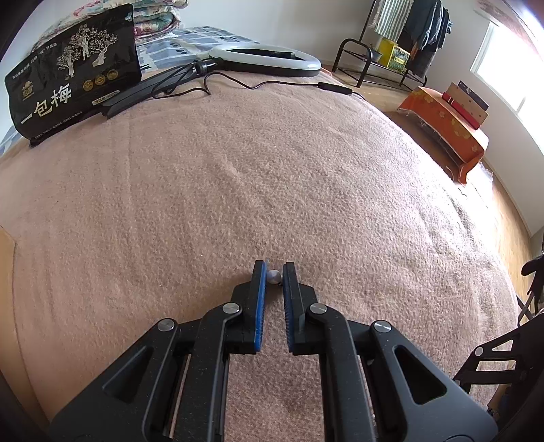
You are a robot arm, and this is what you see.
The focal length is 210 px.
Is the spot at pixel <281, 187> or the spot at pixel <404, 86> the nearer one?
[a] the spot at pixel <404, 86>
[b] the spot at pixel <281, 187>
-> [b] the spot at pixel <281, 187>
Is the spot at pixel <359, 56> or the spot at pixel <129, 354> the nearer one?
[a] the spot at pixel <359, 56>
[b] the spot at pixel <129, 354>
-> [b] the spot at pixel <129, 354>
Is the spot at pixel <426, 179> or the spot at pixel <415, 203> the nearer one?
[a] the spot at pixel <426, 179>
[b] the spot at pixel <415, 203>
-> [b] the spot at pixel <415, 203>
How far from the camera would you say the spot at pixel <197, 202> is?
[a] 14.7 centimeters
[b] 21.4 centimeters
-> [a] 14.7 centimeters
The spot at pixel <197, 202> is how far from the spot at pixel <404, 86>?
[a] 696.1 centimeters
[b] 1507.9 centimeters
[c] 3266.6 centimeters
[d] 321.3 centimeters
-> [d] 321.3 centimeters
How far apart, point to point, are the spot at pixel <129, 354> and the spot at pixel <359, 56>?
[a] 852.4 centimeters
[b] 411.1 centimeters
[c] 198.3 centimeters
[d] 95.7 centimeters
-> [c] 198.3 centimeters
